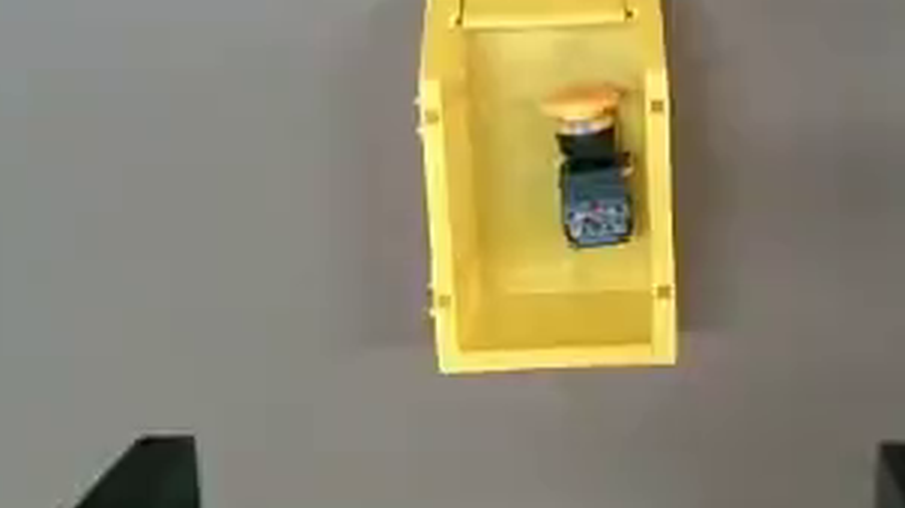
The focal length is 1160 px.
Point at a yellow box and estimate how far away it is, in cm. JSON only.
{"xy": [518, 300], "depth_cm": 61.0}
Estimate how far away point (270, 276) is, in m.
0.619
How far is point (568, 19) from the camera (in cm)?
55.6
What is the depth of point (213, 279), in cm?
61.9
